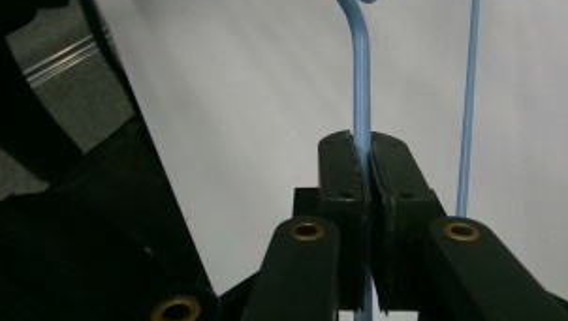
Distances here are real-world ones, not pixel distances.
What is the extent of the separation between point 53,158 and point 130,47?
280 millimetres

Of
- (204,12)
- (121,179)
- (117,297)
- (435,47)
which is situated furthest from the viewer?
(121,179)

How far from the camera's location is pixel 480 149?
224 mm

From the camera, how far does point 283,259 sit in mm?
62

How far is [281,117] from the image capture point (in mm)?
269

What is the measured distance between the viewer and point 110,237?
35.3 cm

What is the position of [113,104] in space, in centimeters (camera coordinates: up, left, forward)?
(15.9, 46.9, 117.8)

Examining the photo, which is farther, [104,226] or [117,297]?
[104,226]

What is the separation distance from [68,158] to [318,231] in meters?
0.568

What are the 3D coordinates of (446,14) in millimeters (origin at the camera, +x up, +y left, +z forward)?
(103, -114, 271)

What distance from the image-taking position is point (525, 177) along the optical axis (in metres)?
0.211

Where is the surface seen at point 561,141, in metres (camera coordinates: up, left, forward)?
(0.010, -0.155, 0.214)

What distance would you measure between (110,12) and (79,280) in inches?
8.68

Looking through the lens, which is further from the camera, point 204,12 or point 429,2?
point 204,12

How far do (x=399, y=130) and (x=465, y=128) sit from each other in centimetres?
3.8

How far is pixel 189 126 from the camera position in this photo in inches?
11.18

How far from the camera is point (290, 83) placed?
0.914 feet

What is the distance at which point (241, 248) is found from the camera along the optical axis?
23.7cm

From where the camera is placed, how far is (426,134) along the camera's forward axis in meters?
0.237

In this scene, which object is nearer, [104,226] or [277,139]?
[277,139]

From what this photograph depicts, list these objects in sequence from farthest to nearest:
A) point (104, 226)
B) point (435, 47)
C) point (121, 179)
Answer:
point (121, 179), point (104, 226), point (435, 47)

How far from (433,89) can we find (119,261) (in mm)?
266

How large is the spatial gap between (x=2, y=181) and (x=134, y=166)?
103.7 cm
